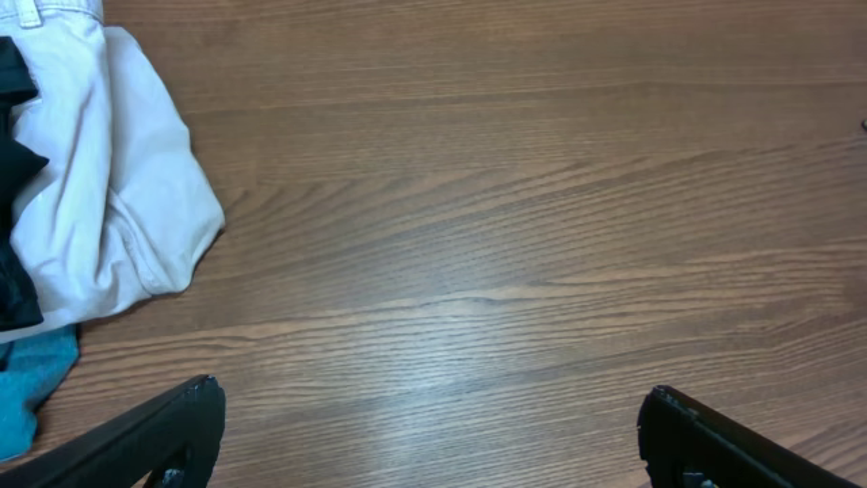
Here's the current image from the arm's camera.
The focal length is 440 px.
> What move in the gripper's own frame would carry the fingertips to the black garment seen at (22, 163)?
0.248 metres left; 0.001 metres up; 0.185 metres forward
